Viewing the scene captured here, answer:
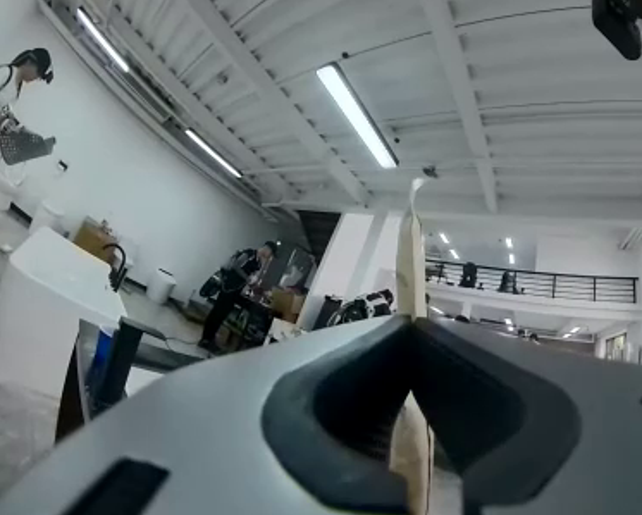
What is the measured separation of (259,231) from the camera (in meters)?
5.526

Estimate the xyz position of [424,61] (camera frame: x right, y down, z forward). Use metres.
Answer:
(0.662, -1.401, 1.411)

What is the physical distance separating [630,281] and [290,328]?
8597mm

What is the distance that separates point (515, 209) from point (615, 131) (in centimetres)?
139.3

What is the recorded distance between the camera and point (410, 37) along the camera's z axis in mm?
1286

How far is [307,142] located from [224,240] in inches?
116.52

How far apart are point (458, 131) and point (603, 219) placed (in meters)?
1.869

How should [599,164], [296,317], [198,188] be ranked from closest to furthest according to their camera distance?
[599,164]
[296,317]
[198,188]

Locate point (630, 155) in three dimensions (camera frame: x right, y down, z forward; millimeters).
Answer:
(2534, -717, 1046)

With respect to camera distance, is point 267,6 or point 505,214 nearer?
point 267,6

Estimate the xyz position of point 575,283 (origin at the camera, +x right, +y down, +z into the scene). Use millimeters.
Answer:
(6744, 1160, 5030)

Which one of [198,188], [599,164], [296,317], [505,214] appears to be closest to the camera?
[599,164]

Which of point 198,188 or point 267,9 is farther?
point 198,188

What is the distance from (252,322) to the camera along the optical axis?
12.207ft

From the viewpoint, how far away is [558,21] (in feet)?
2.118

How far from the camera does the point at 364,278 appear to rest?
329.9 cm

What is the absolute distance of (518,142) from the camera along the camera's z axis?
163.8 cm

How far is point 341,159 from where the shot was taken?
10.686 feet

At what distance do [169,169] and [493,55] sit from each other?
15.863 feet

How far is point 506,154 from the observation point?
184.0cm

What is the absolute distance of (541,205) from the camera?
2.120 metres

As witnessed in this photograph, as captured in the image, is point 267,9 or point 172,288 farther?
point 172,288

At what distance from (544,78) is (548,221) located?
170.5 cm
